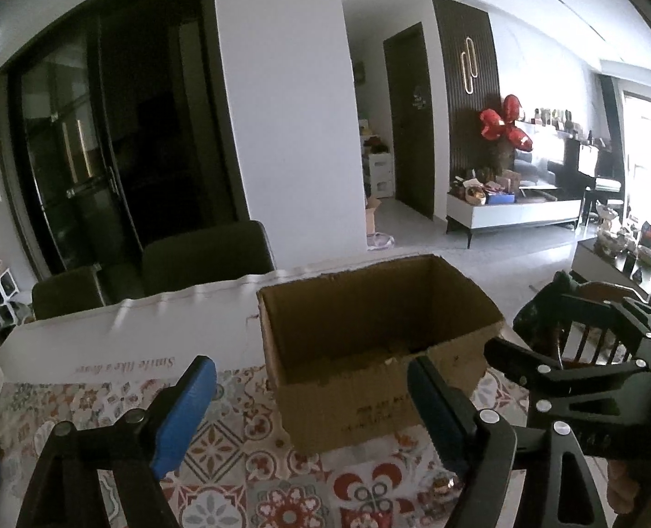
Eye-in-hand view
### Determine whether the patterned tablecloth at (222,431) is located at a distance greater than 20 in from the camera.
no

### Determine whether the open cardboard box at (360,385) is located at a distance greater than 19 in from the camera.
no

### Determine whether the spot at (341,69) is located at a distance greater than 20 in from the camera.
yes

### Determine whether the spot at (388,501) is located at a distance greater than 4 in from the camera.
yes

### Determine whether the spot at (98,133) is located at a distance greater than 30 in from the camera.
yes

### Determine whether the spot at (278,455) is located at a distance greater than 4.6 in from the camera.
yes

